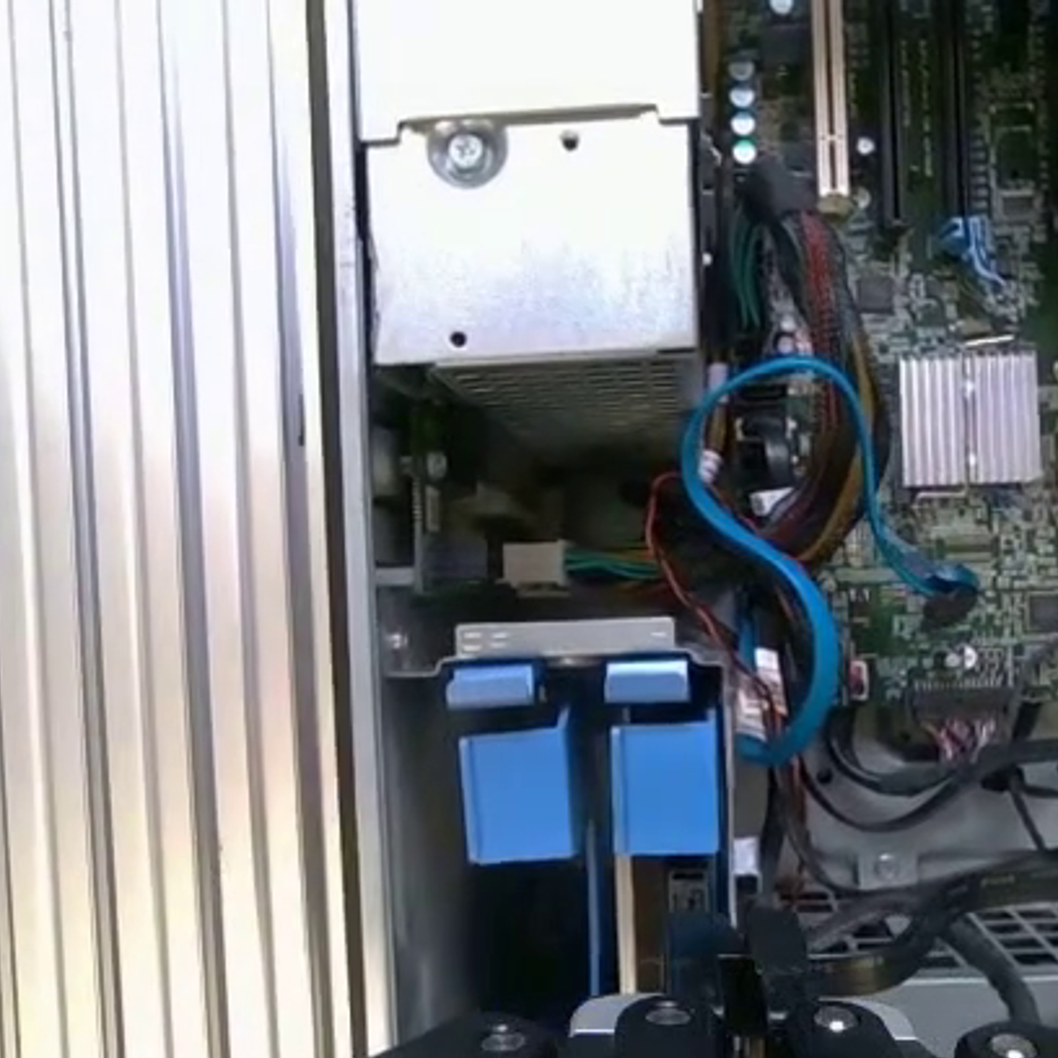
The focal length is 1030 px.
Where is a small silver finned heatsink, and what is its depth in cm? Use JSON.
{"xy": [971, 418], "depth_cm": 32.4}
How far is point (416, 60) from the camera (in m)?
0.193
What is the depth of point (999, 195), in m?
0.327
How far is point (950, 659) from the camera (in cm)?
32.4
